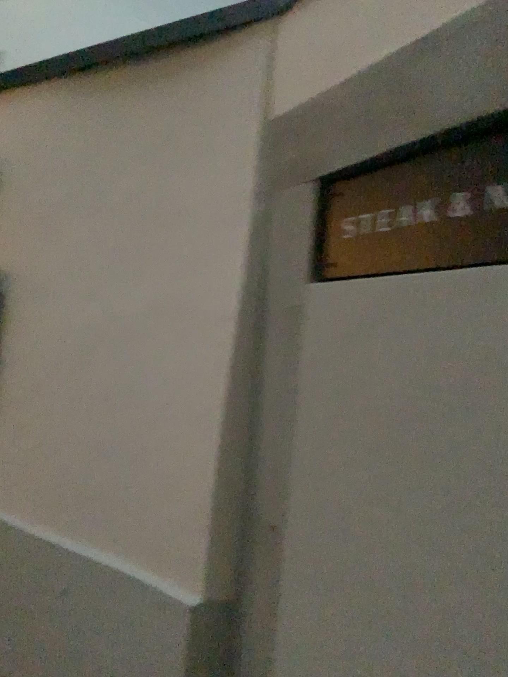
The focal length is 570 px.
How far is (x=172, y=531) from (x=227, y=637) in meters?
0.36

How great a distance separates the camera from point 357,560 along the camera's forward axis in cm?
129

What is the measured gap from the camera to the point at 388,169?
141 centimetres

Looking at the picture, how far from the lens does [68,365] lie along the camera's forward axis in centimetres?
219

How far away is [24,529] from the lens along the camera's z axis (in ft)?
7.23

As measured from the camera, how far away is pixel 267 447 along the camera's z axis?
167cm

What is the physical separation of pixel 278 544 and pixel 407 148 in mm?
1088

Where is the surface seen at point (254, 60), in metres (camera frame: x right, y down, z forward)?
(0.00, -0.89, 1.86)

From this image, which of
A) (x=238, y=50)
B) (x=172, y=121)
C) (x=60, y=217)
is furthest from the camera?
(x=60, y=217)

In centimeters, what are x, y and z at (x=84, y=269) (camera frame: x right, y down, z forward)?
(-66, -24, 222)

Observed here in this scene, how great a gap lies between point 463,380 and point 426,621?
0.48 meters

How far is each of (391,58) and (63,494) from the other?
181cm

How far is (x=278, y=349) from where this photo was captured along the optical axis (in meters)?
1.66

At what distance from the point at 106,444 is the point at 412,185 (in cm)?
136

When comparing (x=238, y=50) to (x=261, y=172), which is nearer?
(x=261, y=172)

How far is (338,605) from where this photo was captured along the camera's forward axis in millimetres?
1335

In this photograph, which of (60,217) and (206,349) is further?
(60,217)

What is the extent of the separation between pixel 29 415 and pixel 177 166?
3.79 feet

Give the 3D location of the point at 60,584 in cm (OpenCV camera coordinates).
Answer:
(-69, 91, 203)

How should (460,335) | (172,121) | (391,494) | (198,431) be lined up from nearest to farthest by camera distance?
(460,335) < (391,494) < (198,431) < (172,121)

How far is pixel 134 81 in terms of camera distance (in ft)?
7.23

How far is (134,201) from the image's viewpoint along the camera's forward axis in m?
2.13

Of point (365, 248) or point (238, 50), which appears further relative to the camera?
point (238, 50)
